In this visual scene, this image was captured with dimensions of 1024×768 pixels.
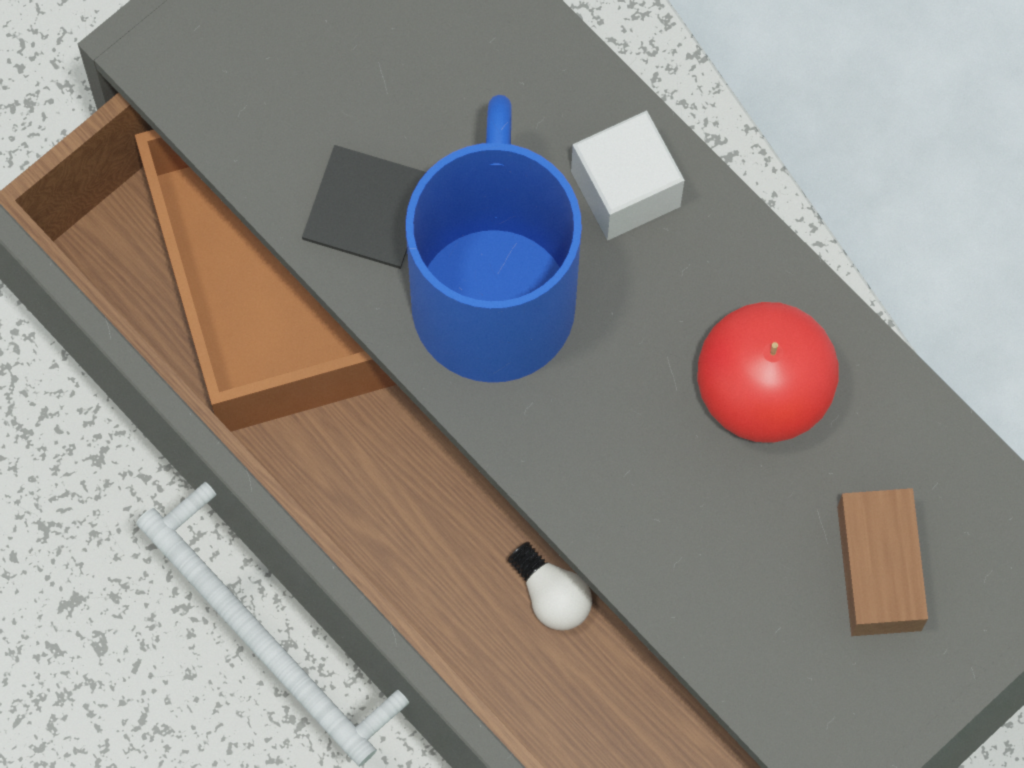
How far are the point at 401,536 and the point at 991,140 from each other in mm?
1105

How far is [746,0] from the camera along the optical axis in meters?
2.589

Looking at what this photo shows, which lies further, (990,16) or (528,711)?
(990,16)

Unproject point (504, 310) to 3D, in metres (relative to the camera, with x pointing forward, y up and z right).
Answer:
(1.381, 0.030, -0.003)

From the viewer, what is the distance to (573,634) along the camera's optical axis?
155.1 cm

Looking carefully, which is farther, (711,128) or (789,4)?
(789,4)

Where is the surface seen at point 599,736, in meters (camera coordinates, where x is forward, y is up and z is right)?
(1.537, -0.160, 0.040)

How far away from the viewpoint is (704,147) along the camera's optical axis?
1508mm

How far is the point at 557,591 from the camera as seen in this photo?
1529 millimetres

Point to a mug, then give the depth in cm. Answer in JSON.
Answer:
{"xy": [493, 252], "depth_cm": 148.8}

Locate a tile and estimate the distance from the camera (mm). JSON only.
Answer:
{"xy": [363, 207], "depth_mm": 1494}

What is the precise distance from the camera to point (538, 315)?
1.403m

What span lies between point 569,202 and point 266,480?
203 millimetres

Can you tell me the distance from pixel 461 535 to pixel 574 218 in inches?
9.01

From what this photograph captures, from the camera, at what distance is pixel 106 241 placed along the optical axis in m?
1.606

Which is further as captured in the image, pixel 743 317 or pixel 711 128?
pixel 711 128

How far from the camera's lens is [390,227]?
4.894 feet

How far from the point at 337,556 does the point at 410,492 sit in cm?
9.6

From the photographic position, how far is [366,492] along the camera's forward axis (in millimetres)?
1570
